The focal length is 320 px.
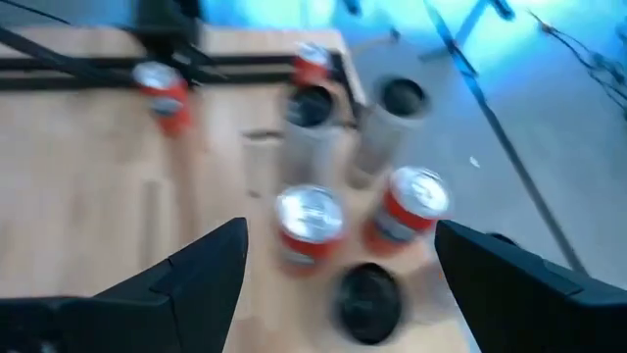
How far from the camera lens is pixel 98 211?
0.511m

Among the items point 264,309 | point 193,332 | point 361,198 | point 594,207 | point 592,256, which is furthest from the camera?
point 594,207

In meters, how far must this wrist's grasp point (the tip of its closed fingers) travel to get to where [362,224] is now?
0.281

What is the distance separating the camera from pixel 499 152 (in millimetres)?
1871

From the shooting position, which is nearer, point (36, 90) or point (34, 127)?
point (34, 127)

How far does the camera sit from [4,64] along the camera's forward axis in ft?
1.971

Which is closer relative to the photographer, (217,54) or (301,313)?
(301,313)

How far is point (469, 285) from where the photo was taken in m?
0.087

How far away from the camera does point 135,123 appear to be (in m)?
0.604

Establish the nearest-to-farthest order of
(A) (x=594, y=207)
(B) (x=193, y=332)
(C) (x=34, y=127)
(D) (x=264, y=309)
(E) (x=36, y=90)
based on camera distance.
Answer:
1. (B) (x=193, y=332)
2. (D) (x=264, y=309)
3. (C) (x=34, y=127)
4. (E) (x=36, y=90)
5. (A) (x=594, y=207)

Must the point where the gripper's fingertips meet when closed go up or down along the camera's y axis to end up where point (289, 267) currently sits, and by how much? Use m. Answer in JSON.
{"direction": "down", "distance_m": 0.075}

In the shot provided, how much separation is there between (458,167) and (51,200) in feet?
5.769

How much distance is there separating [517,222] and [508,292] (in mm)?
1880

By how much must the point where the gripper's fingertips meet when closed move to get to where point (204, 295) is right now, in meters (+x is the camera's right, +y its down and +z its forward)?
(-0.037, 0.009, -0.037)

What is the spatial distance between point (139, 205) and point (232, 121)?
0.767ft

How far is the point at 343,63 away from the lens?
0.749 metres

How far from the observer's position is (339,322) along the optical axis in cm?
20.9

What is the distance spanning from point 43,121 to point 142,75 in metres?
0.238

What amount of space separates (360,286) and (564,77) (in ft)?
9.498

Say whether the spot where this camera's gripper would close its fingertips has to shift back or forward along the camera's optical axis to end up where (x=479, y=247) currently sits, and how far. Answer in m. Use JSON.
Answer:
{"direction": "back", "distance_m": 0.027}

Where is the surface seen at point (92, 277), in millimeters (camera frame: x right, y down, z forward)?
(-332, 149, 462)

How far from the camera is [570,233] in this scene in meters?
1.664

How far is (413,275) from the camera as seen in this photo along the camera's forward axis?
0.331 m

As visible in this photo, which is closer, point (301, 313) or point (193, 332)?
point (193, 332)

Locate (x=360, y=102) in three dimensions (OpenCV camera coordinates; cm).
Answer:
(9.1, -16.3, 69.9)

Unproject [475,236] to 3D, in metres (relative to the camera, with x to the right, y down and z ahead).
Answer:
(0.044, 0.017, 0.089)

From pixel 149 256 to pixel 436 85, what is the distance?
2018 mm
